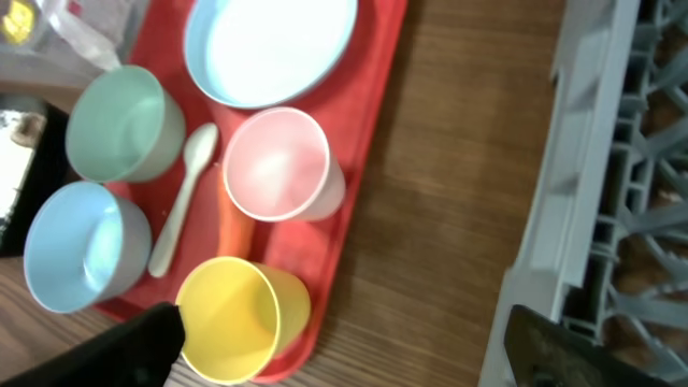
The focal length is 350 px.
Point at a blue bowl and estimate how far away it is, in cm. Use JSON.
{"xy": [87, 252], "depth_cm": 36.5}
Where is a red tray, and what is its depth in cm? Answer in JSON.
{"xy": [297, 246], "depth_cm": 30.2}
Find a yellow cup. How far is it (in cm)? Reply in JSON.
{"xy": [242, 300], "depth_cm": 27.6}
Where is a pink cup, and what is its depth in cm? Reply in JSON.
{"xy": [283, 171], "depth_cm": 29.7}
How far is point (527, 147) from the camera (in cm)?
26.8
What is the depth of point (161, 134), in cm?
32.2
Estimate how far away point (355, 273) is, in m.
0.285
